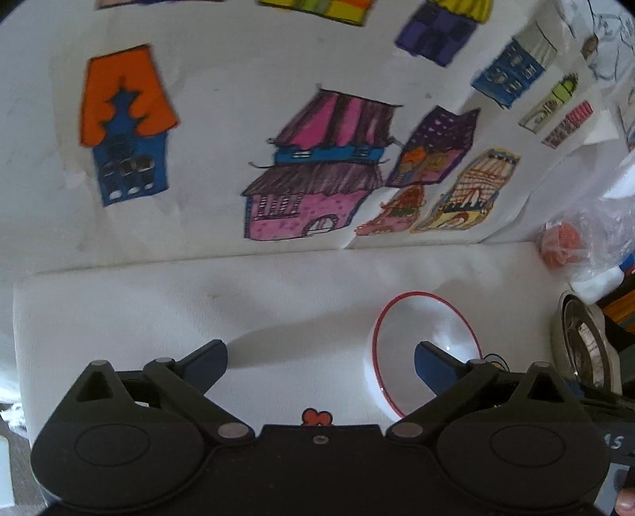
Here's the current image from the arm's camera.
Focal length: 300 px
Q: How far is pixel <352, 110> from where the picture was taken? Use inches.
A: 4.8 inches
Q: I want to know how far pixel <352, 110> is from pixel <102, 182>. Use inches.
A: 4.8 inches
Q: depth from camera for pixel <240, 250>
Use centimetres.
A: 19.1 centimetres
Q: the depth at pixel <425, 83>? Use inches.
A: 4.5 inches
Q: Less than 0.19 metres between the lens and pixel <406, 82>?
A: yes
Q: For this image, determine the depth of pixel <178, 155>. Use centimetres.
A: 11.5 centimetres
